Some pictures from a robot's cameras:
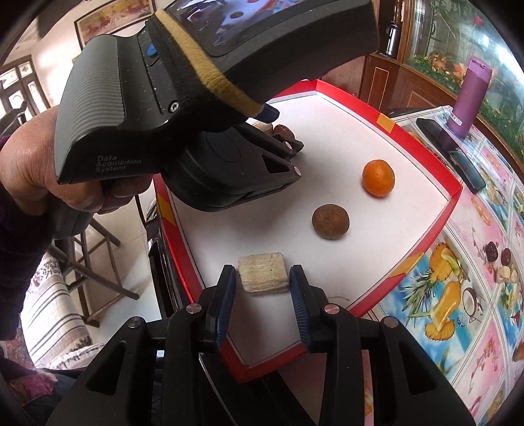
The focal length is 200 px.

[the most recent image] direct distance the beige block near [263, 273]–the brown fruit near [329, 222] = 2.1 inches
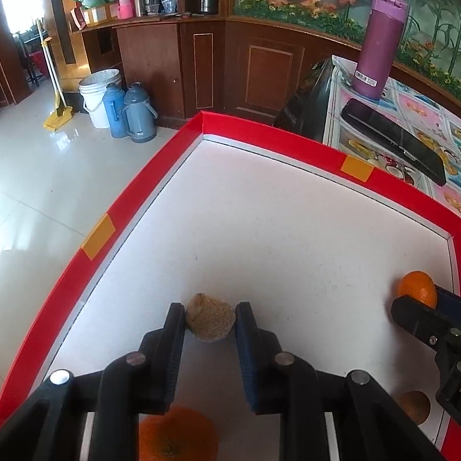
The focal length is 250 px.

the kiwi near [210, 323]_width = 0.9 inches
